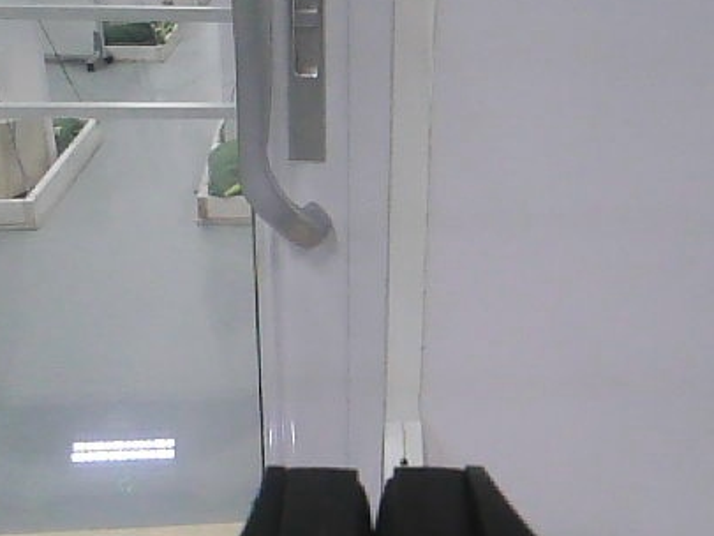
Please report the distance between the lens and the point at (x=699, y=131). (Unit: millimeters) approximately 714 mm
What distance is the point at (x=686, y=230) from the camera at in millimeters? approximately 751 mm
Which object lies further away from the lens, the point at (x=161, y=66) or the point at (x=365, y=395)? the point at (x=365, y=395)
Check whether the distance from the camera to the point at (x=6, y=379) is below 500 mm. no
What's the depth of the point at (x=640, y=404) in this frame in millimeters? approximately 807 mm
Compute the depth of the point at (x=443, y=387) in camera coordinates. (Unit: millimeters) approximately 775 mm
